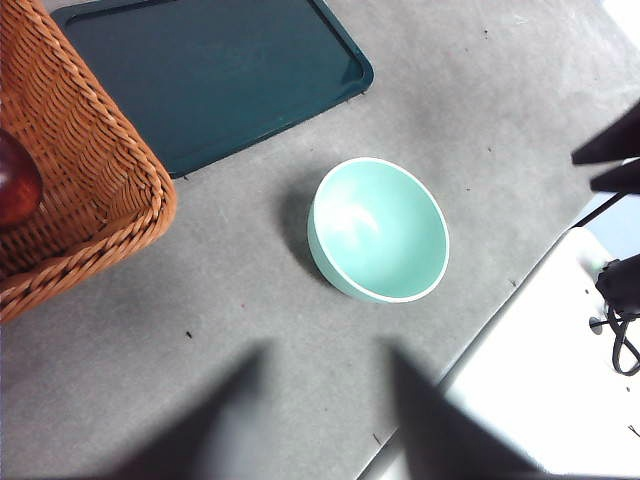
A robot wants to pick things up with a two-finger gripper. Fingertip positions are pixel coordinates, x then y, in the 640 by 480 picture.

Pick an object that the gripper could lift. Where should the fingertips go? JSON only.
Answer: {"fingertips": [[304, 160], [357, 205]]}

